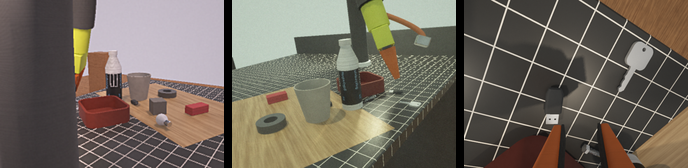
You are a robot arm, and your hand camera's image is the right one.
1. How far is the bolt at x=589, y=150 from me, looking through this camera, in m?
0.167
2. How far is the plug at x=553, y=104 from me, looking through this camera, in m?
0.135
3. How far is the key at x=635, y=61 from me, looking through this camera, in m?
0.143
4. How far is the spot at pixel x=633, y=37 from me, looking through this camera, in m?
0.137
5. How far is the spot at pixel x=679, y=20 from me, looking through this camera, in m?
1.191
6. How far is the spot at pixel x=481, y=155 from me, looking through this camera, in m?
0.145
